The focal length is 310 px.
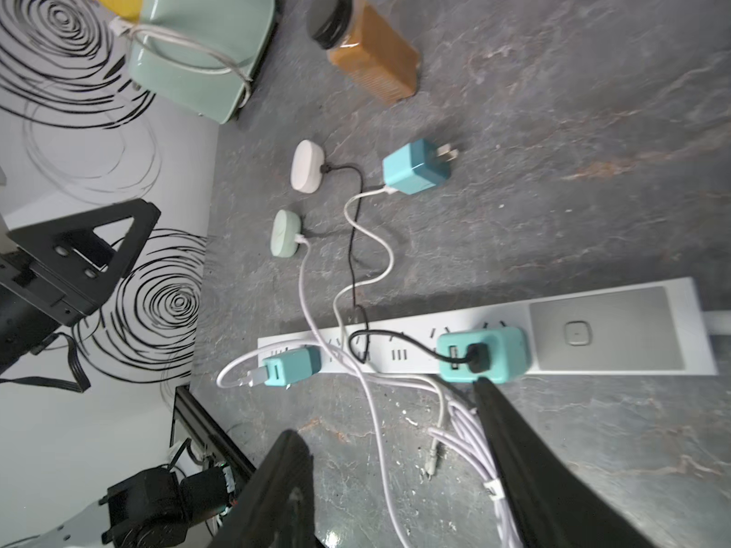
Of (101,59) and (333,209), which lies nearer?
(333,209)

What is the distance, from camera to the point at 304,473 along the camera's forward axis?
0.083 m

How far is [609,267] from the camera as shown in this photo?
181mm

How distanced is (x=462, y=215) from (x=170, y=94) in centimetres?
58.0

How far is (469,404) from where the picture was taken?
232 millimetres

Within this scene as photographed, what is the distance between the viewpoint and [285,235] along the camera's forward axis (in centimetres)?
41.3

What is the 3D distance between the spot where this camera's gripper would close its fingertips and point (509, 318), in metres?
0.140

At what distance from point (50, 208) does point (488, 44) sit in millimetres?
735

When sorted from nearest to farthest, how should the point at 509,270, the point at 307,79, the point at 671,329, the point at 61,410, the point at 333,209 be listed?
the point at 671,329 → the point at 509,270 → the point at 333,209 → the point at 307,79 → the point at 61,410

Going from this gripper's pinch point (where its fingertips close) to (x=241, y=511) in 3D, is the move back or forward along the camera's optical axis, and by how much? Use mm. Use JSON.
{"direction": "back", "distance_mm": 28}

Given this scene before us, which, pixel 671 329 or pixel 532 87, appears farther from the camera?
pixel 532 87

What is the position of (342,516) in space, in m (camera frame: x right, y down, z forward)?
(-0.019, 0.210, 0.289)

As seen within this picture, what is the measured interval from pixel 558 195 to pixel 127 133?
772 millimetres

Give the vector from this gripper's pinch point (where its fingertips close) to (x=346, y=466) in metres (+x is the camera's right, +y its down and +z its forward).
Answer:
(-0.026, 0.123, 0.205)

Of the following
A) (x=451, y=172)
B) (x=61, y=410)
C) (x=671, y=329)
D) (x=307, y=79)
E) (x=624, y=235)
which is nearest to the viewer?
(x=671, y=329)

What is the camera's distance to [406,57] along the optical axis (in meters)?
0.280

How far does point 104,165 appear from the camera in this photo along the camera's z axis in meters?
0.631

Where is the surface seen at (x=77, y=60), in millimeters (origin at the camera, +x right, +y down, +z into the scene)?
(-504, -353, 587)

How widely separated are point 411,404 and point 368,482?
0.079 m

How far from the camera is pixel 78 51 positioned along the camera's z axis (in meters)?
0.588

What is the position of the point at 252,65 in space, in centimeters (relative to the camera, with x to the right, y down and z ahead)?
(-19.6, -34.4, 56.1)

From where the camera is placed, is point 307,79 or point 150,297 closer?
point 307,79

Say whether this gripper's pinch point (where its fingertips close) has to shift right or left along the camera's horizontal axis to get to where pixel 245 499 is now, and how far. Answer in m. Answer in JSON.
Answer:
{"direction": "left", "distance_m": 0.035}

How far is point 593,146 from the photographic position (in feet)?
0.638

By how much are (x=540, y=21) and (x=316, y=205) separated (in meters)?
0.301

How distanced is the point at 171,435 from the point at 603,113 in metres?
0.888

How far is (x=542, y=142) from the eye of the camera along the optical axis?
0.713 feet
